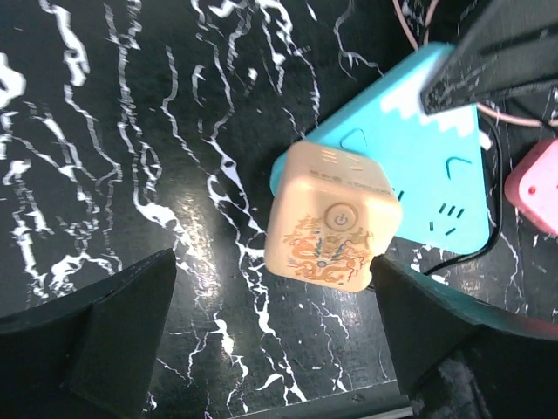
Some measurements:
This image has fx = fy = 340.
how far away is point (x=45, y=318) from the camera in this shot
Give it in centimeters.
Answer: The camera is 6.9 cm from point (x=45, y=318).
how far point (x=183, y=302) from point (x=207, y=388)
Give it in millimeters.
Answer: About 74 mm, straight-line.
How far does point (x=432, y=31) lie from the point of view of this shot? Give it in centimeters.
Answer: Maybe 24.2 cm.
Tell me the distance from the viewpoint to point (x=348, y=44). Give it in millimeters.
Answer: Roughly 241 mm from the viewpoint.
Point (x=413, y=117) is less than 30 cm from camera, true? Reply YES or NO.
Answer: YES
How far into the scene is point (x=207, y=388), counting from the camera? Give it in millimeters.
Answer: Around 270 mm.
